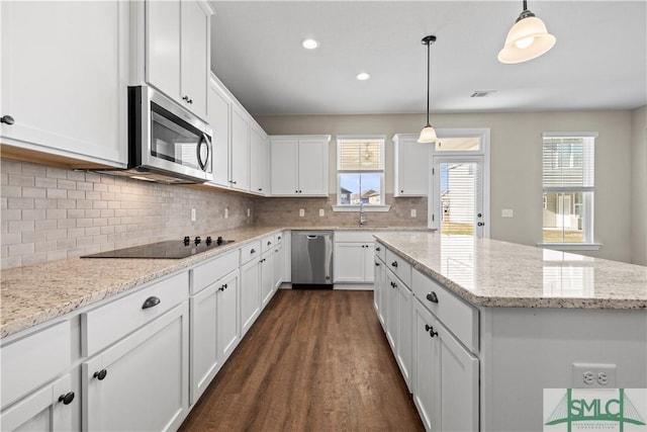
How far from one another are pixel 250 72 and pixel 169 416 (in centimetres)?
328

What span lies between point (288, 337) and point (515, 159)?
4.50 metres

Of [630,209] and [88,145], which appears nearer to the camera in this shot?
[88,145]

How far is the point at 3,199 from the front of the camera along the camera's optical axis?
1204mm

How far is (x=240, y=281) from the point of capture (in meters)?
2.38

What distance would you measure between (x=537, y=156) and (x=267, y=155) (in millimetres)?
4317

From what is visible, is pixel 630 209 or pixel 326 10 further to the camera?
pixel 630 209

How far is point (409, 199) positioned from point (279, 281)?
2.46 m

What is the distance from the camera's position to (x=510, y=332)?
2.89 feet

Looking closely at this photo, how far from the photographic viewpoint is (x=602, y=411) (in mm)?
845

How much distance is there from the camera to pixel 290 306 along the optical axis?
11.6ft

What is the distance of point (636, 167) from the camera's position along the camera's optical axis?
4.68 m

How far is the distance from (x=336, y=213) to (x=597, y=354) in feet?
13.7

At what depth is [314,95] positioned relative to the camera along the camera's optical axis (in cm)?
412

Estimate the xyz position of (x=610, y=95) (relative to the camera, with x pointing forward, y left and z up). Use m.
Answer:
(4.16, -3.97, 1.67)

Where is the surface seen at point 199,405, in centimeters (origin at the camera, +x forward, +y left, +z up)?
(173, 71, -109)

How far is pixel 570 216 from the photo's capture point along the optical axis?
491 centimetres

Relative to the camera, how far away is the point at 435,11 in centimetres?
237

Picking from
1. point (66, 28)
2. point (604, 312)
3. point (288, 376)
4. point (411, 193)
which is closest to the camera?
point (604, 312)

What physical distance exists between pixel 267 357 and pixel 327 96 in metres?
3.35

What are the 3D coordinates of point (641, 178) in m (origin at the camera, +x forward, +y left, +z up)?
(4.59, -4.86, 0.57)

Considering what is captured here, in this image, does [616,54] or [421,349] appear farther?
[616,54]

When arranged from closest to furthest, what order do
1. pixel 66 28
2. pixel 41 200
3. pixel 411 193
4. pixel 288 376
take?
pixel 66 28
pixel 41 200
pixel 288 376
pixel 411 193
